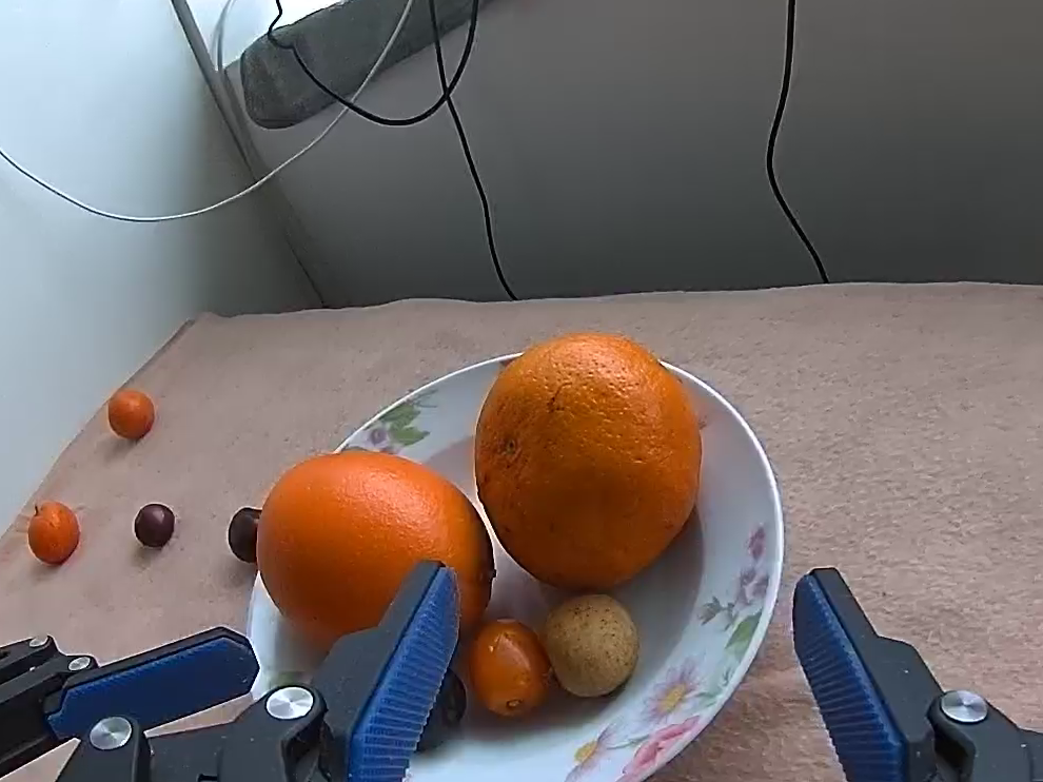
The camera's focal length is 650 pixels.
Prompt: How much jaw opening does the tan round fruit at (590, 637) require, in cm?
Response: 2.5 cm

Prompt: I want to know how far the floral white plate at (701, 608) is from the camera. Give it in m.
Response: 0.169 m

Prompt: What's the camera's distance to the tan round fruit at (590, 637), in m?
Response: 0.163 m

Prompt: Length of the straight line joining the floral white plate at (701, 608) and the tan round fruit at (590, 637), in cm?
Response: 3.1 cm

